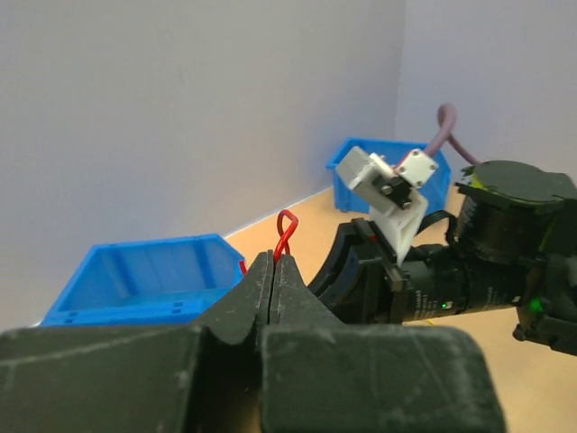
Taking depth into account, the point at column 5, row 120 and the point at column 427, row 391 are 586 millimeters apart.
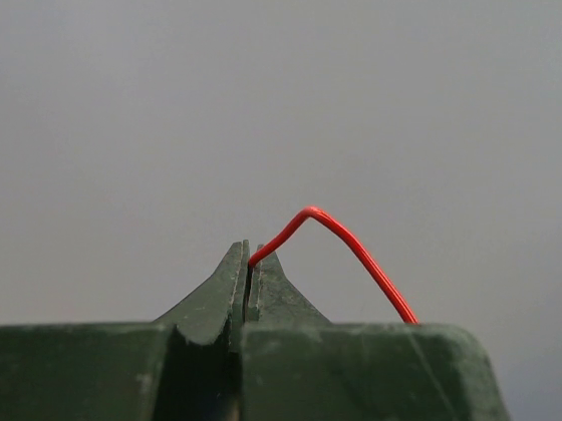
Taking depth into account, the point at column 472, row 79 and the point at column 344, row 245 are 318 millimeters apart.
